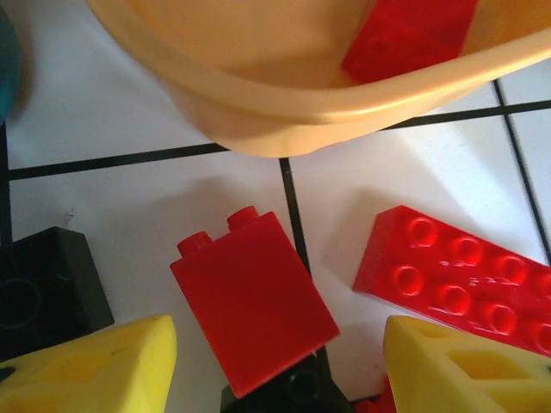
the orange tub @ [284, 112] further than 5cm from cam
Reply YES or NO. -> YES.
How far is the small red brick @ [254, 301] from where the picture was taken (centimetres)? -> It's roughly 9.0cm from the lens.
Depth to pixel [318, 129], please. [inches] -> That's 3.4in.
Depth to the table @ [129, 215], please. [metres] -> Looks like 0.121m.
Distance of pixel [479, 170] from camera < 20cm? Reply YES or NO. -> YES.
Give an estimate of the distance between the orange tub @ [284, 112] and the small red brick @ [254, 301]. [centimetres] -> It comes to 5.0cm.
